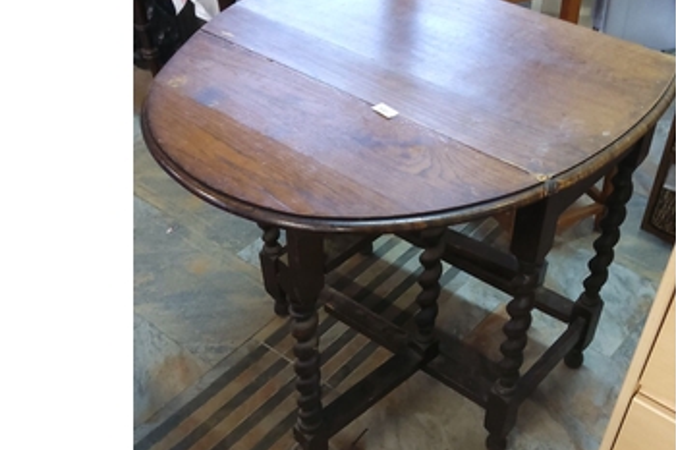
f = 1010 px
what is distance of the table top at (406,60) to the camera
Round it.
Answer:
about 65 inches
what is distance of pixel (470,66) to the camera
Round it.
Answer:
about 65 inches
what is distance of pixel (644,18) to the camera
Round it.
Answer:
about 107 inches
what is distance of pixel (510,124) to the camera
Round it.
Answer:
about 60 inches
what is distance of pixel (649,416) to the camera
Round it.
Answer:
about 60 inches
